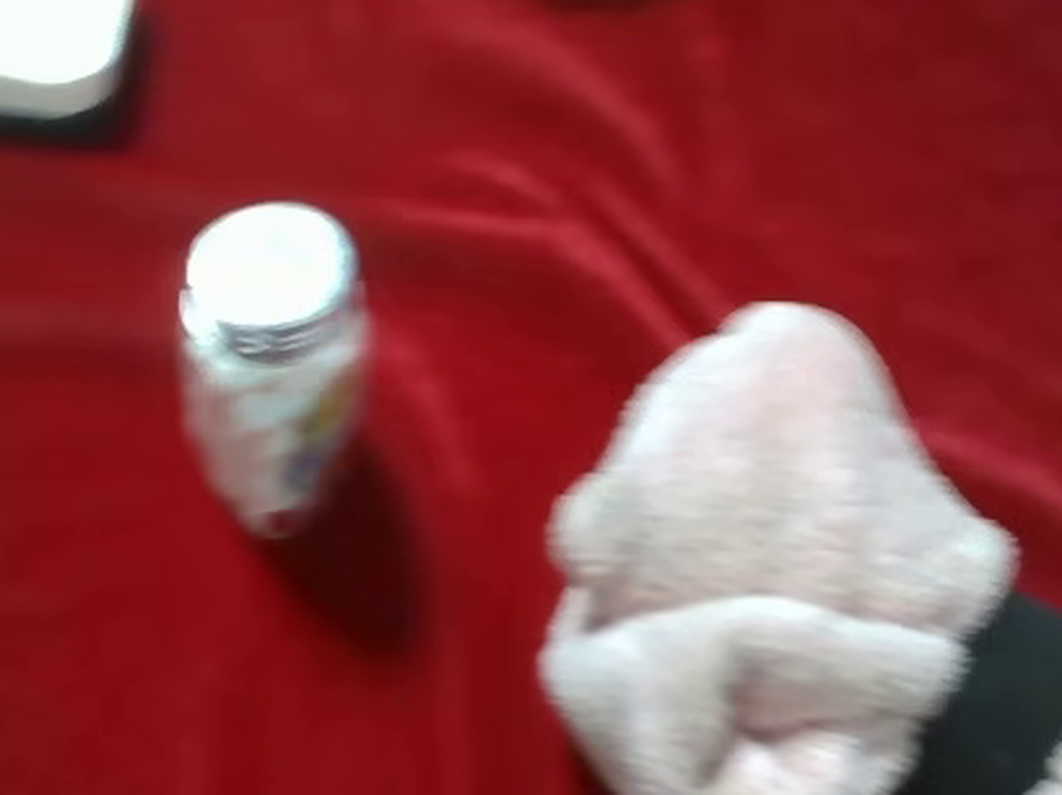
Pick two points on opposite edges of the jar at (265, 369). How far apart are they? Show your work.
Physical span ≈ 3.8 cm
Endpoints: (182, 373), (361, 366)
Span in the image = √((361 - 182)² + (373 - 366)²) = 179 px
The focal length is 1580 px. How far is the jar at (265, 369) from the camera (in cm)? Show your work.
Depth = focal length · physical span / span in the image = 1580 · 3.8 / 179 = 33.5 cm
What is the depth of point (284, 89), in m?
0.443
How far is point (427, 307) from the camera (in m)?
0.416
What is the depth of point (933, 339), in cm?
42.3
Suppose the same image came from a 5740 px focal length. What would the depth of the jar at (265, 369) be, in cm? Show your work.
Depth = focal length · physical span / span in the image = 5740 · 3.8 / 179 = 121.9 cm
